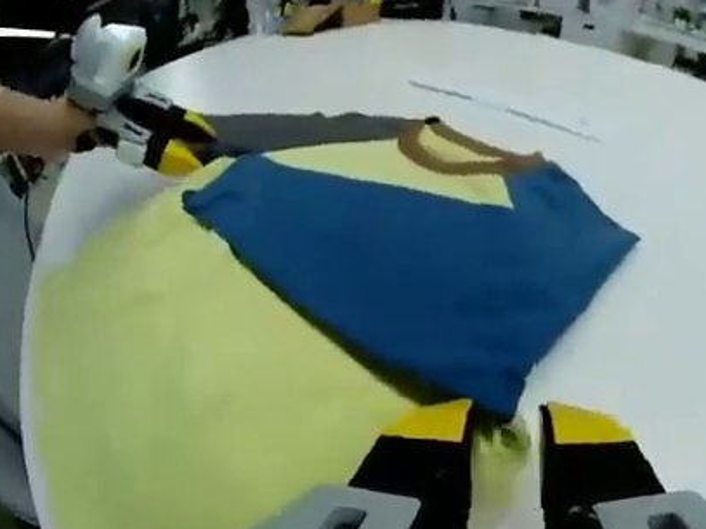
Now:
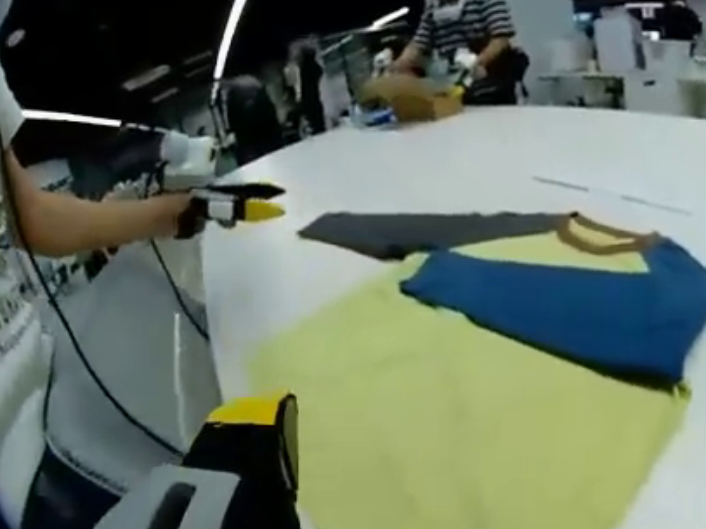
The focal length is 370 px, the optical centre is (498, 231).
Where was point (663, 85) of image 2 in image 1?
[603, 32]
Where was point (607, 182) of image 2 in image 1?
[498, 95]
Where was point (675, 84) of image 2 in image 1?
[617, 33]
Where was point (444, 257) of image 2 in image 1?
[251, 164]
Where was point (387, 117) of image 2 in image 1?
[297, 23]
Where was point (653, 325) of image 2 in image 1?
[492, 297]
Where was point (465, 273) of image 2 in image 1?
[264, 185]
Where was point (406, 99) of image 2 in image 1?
[318, 5]
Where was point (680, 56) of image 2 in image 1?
[629, 9]
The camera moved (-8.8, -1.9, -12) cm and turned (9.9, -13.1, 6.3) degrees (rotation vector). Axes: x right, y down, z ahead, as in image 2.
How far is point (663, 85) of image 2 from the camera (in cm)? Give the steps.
Match in image 1: (603, 32)
Lens distortion: too large to triangulate
Estimated depth ≈ 211.2 cm
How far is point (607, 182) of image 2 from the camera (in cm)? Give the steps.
Match in image 1: (498, 95)
Lens distortion: too large to triangulate
Estimated depth ≈ 57.6 cm
